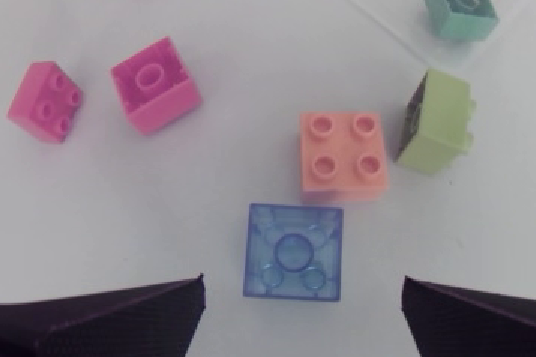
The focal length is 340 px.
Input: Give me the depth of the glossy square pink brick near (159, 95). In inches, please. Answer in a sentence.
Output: Relative to the camera, the glossy square pink brick near (159, 95) sits at a depth of 4.9in.
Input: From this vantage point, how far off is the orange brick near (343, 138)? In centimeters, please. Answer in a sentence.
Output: Seen from the camera, the orange brick near (343, 138) lies at a depth of 12.4cm.
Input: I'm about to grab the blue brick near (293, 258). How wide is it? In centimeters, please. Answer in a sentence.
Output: The width of the blue brick near (293, 258) is 3.1cm.
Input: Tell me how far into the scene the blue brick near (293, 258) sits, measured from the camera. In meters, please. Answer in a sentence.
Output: In camera coordinates, the blue brick near (293, 258) has a depth of 0.111m.
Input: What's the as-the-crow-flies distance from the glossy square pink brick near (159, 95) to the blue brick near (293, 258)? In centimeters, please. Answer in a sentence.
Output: A string stretched from the glossy square pink brick near (159, 95) to the blue brick near (293, 258) would measure 8.3cm.
